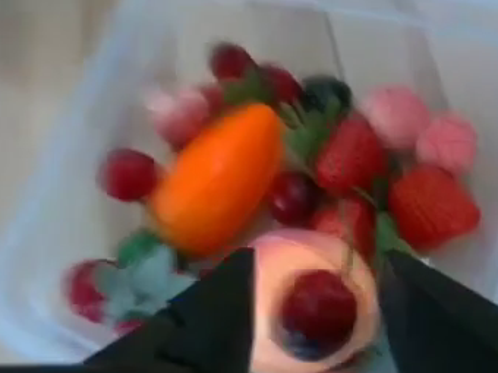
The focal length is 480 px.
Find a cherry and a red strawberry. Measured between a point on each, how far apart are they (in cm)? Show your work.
Cherry: at (295, 193), depth ≈ 21.2 cm
Red strawberry: at (435, 211), depth ≈ 19.7 cm
Difference in the image plane ≈ 5.8 cm
Depth difference = 21.2 - 19.7 = 1.5 cm
Distance = √(difference in the image plane² + depth difference²) = √(5.8² + 1.5²) = 6.0 cm
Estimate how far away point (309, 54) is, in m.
0.272
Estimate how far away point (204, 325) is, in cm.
6.8
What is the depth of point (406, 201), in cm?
20.2
